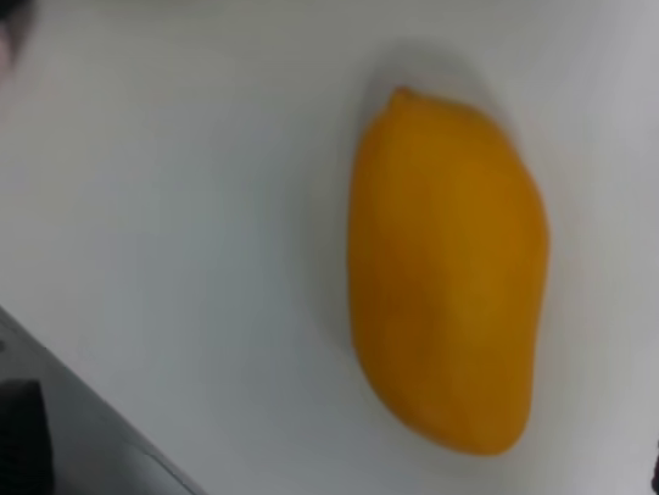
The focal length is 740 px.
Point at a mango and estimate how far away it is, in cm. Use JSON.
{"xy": [448, 273], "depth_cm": 23.1}
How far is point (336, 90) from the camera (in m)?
0.28
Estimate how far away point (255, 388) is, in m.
0.30
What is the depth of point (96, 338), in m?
0.30
